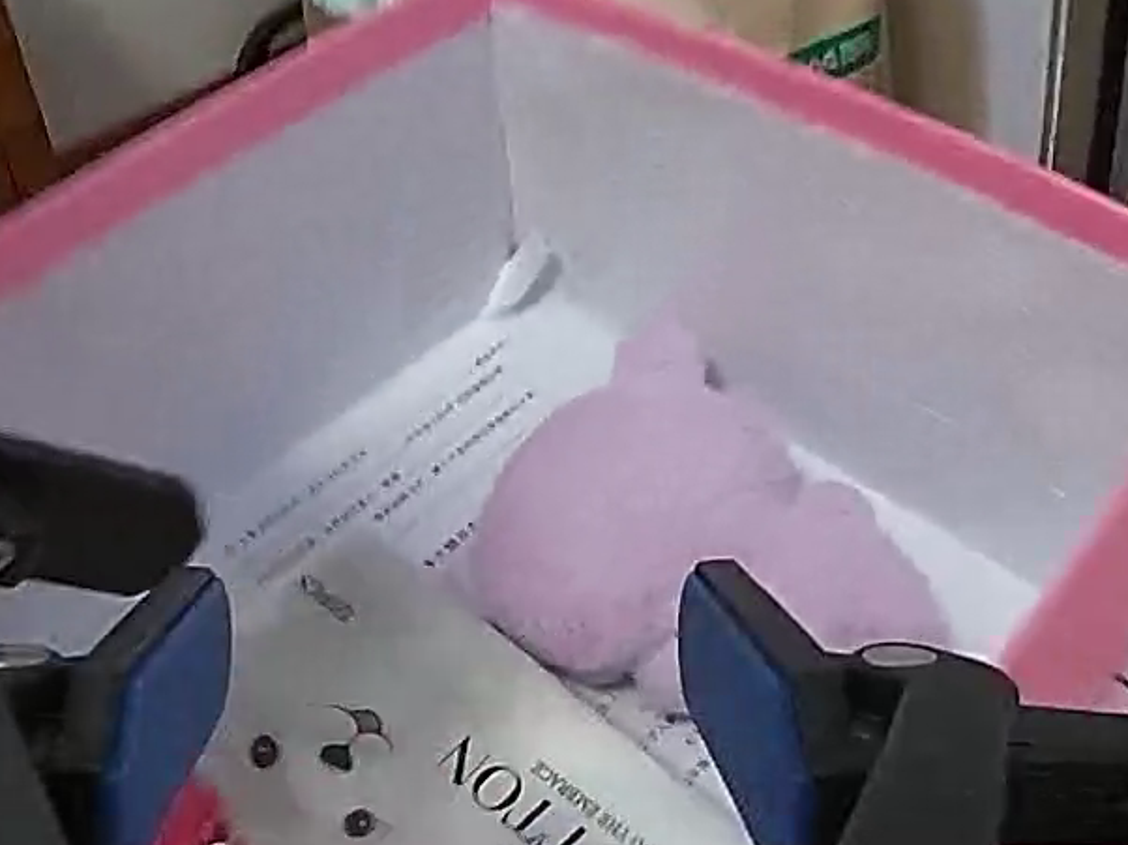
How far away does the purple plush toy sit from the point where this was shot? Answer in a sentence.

Relative to the camera, the purple plush toy sits at a depth of 0.294m.

